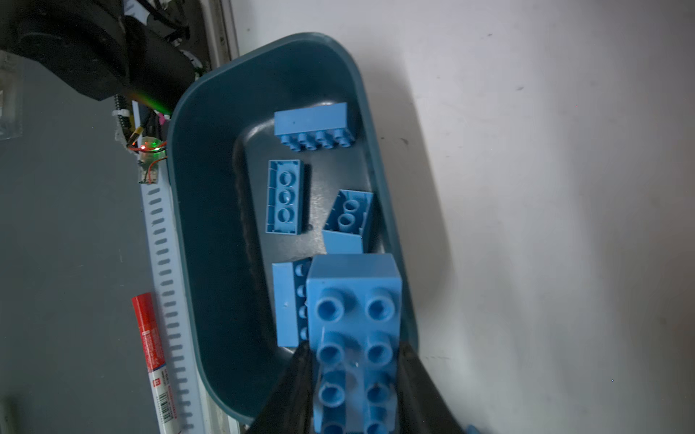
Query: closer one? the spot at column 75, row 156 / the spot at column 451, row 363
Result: spot at column 451, row 363
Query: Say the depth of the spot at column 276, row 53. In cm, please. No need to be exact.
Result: 18
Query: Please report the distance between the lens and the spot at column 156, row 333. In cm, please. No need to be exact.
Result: 26
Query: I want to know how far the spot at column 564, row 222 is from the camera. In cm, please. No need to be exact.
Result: 18
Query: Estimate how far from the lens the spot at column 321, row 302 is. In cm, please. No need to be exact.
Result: 8
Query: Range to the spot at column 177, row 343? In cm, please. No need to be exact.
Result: 26
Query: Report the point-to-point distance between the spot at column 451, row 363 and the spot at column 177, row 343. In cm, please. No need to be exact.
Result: 28
